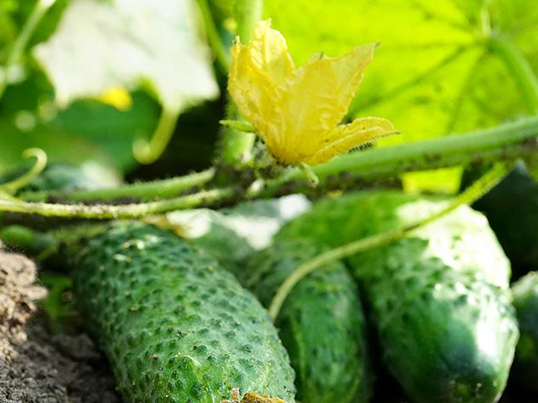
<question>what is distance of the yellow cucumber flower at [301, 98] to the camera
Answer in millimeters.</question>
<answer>That's 384 millimeters.</answer>
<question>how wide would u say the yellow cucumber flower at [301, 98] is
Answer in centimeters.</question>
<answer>4.5 centimeters, roughly.</answer>
